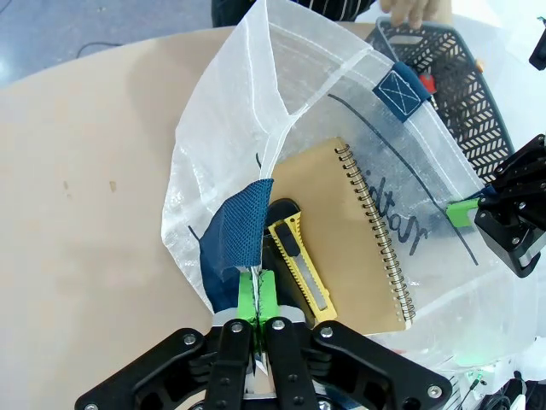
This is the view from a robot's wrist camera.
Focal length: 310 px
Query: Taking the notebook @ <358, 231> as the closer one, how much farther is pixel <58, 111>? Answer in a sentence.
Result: Pixel <58, 111> is 3.1 inches farther back.
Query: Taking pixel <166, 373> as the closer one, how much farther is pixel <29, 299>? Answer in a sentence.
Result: Pixel <29, 299> is 6.9 inches farther back.
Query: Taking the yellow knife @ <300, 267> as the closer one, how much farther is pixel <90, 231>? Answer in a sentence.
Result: Pixel <90, 231> is 2.7 inches farther back.
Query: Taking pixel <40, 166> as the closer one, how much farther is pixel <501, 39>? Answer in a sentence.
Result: Pixel <501, 39> is 18.4 inches farther back.
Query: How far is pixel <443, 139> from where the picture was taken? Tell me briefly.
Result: Close to 6.3 inches.
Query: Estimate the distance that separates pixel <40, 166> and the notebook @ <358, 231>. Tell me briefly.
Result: Around 14.0 inches, point to point.
